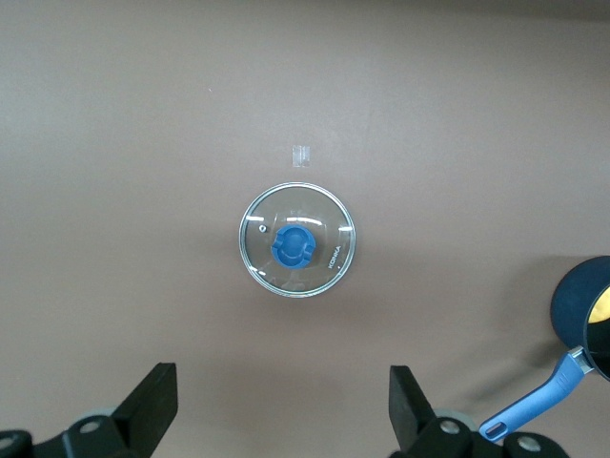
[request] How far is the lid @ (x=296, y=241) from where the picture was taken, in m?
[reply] ~0.500 m.
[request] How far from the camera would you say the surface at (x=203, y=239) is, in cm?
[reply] ~55.8 cm.
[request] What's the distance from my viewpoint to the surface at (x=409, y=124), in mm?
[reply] ~519 mm.
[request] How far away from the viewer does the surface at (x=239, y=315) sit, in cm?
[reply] ~57.2 cm.
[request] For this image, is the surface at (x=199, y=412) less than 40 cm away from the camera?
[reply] No.
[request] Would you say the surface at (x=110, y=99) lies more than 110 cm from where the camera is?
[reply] No.
